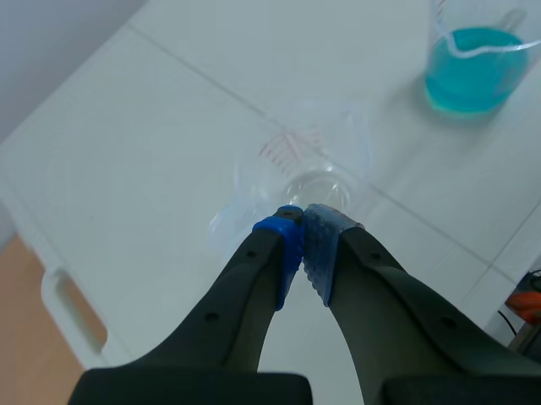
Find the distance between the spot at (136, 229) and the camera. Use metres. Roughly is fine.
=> About 0.34 metres from the camera.
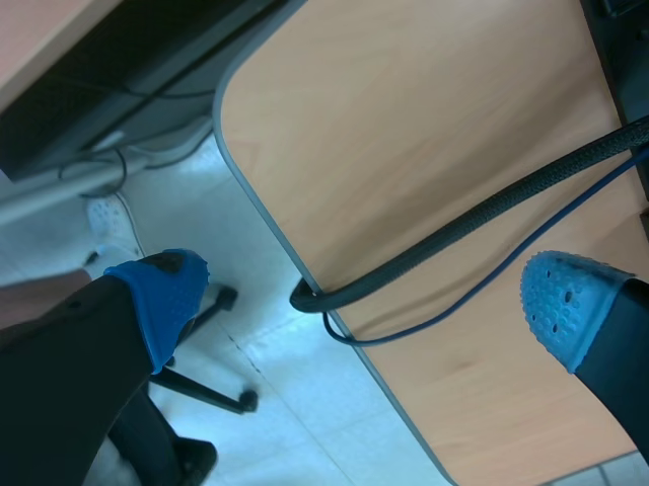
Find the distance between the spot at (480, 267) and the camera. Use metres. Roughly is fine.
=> About 0.31 metres from the camera.
